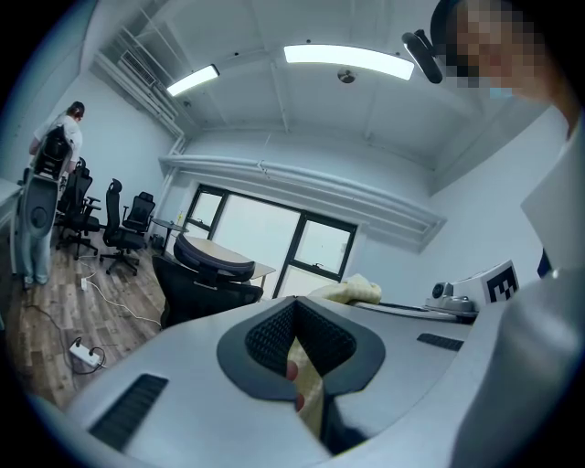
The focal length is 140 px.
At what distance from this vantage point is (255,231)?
2.652 m

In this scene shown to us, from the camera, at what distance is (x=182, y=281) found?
1.617ft

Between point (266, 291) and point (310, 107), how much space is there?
3427mm

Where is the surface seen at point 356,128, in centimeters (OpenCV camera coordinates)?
(115.2, -187.9, 205.1)

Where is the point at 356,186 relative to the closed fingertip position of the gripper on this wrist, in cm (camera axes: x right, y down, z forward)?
(76.6, -60.7, 148.3)

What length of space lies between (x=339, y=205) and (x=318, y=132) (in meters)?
1.516

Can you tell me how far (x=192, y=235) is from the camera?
2.928 metres

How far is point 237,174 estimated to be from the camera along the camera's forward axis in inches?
100.87

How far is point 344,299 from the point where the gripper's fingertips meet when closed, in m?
0.047

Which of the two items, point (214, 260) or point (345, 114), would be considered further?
point (345, 114)

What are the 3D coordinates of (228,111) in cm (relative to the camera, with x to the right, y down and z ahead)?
(-145.4, -271.3, 236.0)

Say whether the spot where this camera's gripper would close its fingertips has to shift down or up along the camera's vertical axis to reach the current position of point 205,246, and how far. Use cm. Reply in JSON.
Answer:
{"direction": "down", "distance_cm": 16.4}

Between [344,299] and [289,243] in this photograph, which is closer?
[344,299]

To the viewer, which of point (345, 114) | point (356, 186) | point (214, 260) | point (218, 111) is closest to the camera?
point (214, 260)

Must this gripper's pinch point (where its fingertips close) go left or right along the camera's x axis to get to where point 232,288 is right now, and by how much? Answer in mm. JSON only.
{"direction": "left", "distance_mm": 274}

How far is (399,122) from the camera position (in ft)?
5.117

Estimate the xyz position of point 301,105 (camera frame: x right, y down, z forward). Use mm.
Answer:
(134, -2248, 1964)

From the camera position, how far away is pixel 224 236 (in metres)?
2.764

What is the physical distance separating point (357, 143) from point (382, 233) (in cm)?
166.9

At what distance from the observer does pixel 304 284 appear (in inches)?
92.78

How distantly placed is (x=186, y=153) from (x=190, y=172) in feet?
2.241

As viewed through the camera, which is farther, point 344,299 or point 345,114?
point 345,114

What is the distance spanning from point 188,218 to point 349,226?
370.1cm

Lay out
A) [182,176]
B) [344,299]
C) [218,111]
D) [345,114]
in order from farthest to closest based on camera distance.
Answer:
[182,176] > [218,111] > [345,114] > [344,299]

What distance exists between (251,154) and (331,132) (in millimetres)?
1598

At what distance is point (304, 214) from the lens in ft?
8.231

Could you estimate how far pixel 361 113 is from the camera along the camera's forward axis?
1.742 meters
